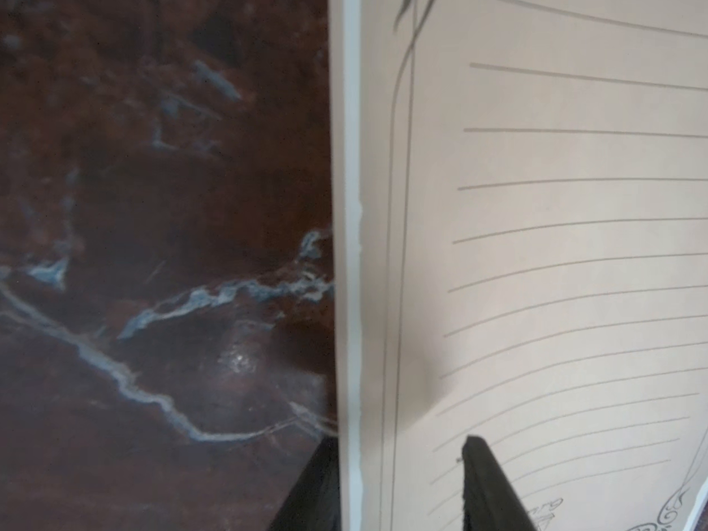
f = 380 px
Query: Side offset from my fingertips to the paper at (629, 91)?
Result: I'd say 5.6cm right.
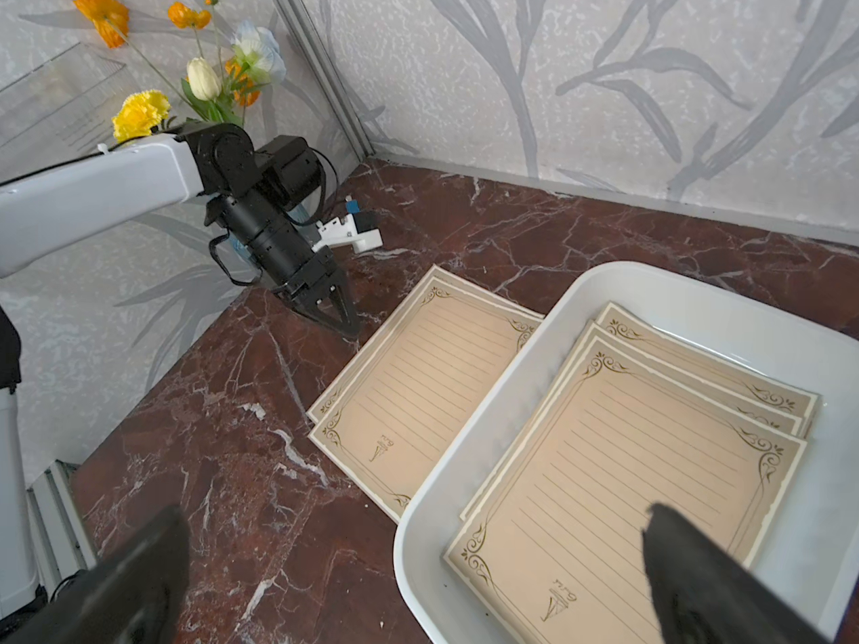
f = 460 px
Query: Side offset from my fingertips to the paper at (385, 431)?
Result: I'd say 3.6cm left.
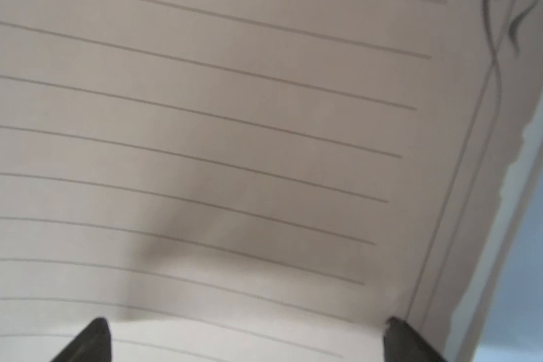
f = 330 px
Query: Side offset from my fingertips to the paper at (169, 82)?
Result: I'd say 2.1cm left.
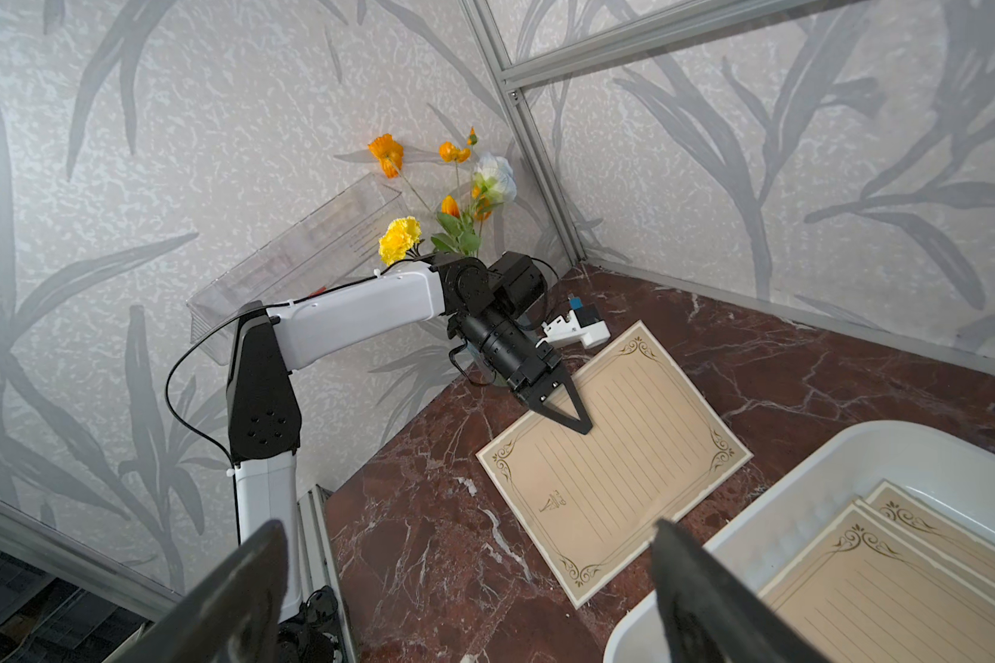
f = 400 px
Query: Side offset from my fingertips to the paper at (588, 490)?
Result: I'd say 13.7cm right.
